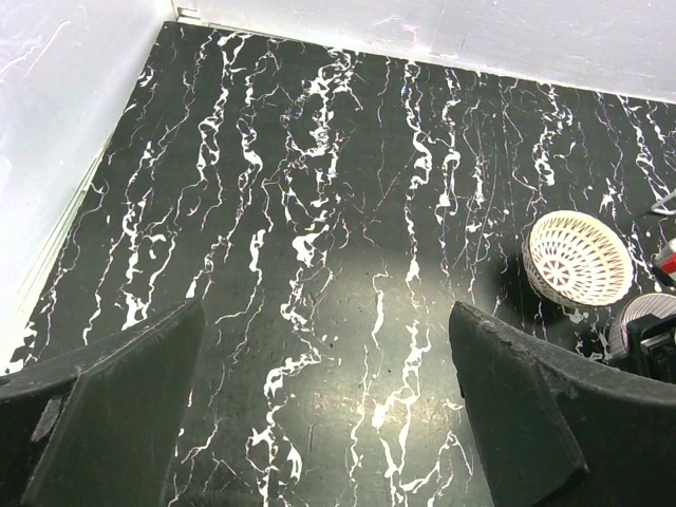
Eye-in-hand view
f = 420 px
How wide does the lattice bowl measure (cm)? 12 cm
